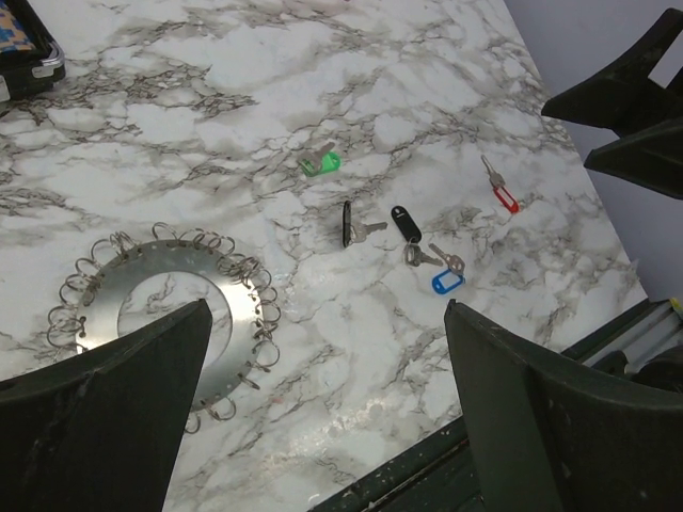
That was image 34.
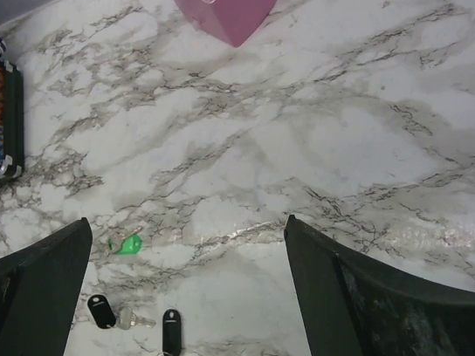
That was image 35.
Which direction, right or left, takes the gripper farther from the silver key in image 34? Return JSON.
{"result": "left"}

